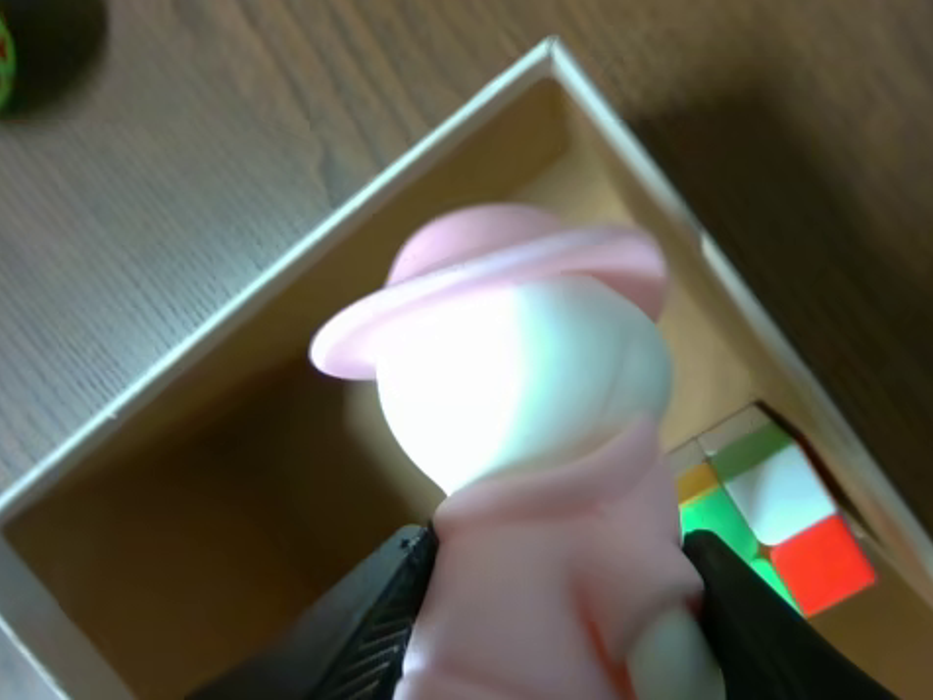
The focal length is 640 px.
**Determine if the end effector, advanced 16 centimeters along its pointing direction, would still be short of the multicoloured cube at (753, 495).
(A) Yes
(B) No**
B

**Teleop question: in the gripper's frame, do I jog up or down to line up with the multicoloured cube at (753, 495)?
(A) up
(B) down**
B

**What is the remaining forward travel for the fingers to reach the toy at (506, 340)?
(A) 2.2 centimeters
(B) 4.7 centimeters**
A

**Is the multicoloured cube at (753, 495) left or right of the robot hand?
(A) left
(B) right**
B

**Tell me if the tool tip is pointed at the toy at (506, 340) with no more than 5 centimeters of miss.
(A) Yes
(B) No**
A

